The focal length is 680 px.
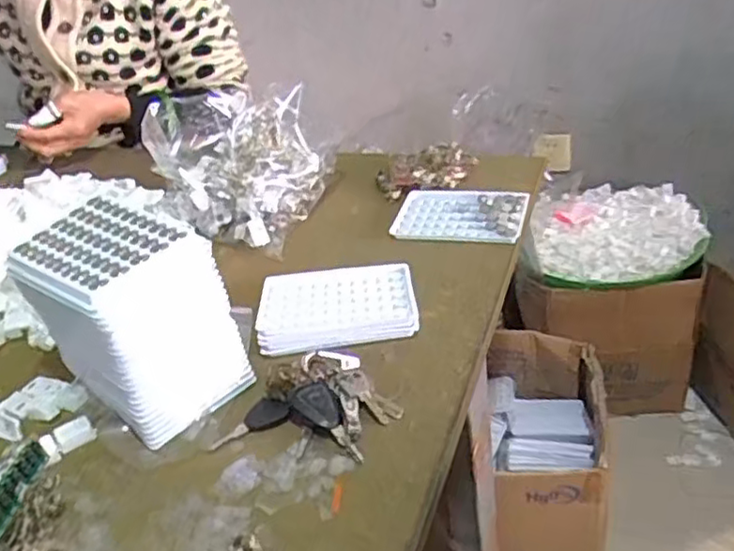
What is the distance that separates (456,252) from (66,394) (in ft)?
1.193

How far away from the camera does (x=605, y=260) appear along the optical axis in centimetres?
125.1

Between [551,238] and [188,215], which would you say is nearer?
[188,215]

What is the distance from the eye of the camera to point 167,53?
112.3cm

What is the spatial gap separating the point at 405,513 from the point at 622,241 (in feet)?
3.242

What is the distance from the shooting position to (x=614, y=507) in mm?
1187

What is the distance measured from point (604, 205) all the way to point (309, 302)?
0.949 meters

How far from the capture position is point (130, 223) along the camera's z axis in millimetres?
498

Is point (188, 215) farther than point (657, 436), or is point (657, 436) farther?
point (657, 436)

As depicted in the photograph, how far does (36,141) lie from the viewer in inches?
37.73

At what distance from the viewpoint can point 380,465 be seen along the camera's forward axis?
0.447 meters

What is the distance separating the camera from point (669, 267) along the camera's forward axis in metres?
1.232

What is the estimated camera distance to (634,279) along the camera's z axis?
49.05 inches

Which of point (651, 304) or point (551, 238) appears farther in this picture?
point (551, 238)

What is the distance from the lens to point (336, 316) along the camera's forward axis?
0.556 meters

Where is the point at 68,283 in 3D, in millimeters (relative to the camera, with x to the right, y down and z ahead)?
(-195, 5, 445)

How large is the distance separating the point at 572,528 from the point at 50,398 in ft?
2.374

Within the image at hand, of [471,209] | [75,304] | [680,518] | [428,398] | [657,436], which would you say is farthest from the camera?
[657,436]

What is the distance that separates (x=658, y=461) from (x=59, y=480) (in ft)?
3.567

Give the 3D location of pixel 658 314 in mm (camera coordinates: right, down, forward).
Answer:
(508, 69, 1195)

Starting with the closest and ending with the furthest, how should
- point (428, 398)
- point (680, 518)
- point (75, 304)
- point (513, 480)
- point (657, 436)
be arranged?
point (75, 304)
point (428, 398)
point (513, 480)
point (680, 518)
point (657, 436)

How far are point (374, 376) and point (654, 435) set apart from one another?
0.974 m

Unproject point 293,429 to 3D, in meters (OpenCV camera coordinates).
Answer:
(-0.052, 0.109, 0.483)
